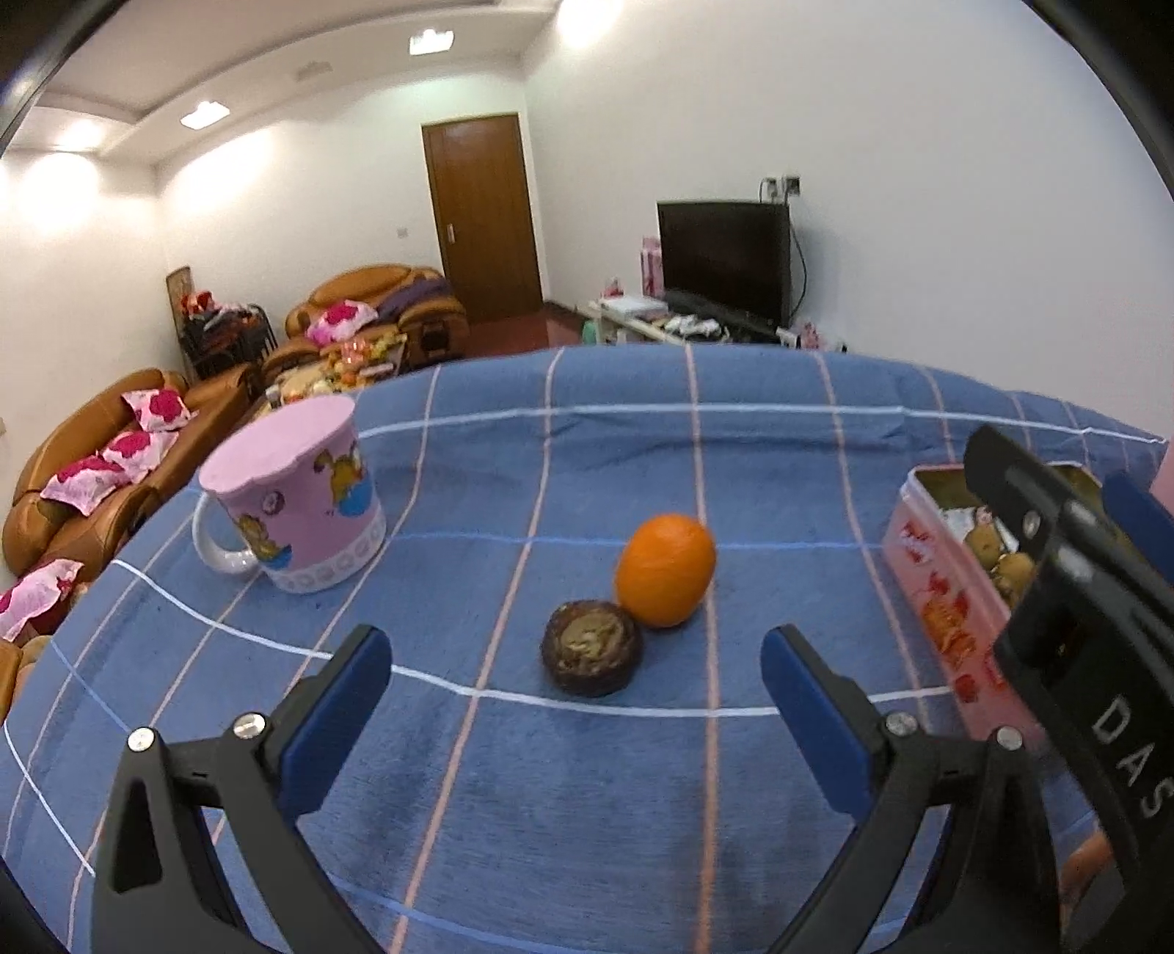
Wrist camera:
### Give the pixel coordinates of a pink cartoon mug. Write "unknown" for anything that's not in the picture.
(300,499)

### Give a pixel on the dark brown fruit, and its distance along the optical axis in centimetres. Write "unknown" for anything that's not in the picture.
(592,647), 15.4 centimetres

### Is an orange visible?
yes

